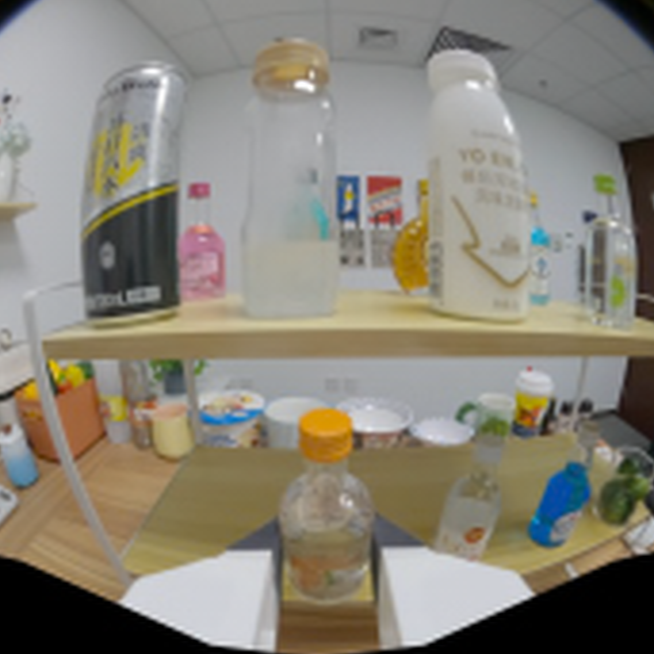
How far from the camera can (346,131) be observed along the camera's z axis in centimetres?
178.0

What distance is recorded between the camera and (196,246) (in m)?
0.240

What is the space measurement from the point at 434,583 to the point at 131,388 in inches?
25.80

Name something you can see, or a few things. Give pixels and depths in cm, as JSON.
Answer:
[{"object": "small bottle", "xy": [323, 525], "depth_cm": 9.4}, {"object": "shelf", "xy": [369, 330], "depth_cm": 12.1}]

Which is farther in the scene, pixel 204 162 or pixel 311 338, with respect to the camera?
pixel 204 162

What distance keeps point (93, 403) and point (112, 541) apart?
35.1 centimetres

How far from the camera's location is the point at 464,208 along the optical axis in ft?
0.426

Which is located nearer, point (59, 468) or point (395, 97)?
point (59, 468)

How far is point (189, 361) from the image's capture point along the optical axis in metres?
0.327

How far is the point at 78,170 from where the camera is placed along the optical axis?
87.5 cm

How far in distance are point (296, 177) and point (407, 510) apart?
25.2 cm

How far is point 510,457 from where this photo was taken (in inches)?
12.07

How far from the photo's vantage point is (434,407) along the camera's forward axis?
2.080 metres

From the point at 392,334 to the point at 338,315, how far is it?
0.037m

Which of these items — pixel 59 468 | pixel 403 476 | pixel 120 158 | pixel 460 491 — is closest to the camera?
pixel 120 158

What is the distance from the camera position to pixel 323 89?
131 millimetres

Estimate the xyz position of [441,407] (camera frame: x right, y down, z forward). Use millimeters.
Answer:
(764, 520, 2079)

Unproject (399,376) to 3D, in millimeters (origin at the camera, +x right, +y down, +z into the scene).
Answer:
(456, 306, 2044)
